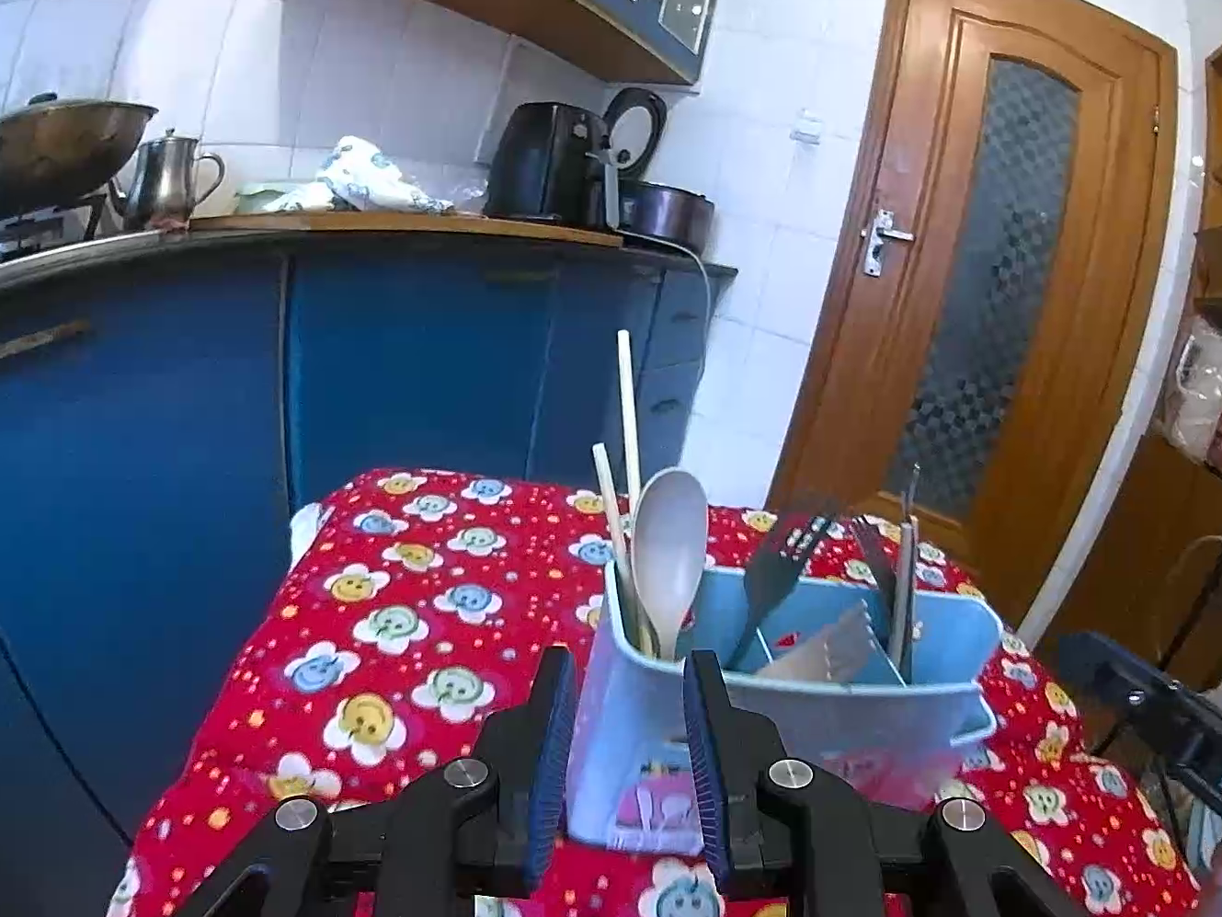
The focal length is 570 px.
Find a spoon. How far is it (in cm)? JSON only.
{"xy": [670, 533], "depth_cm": 20.2}
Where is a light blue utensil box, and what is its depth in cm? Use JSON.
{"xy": [879, 732], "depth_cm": 18.6}
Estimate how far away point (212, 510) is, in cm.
46.5
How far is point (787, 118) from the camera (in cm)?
122.0
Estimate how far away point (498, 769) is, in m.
0.081
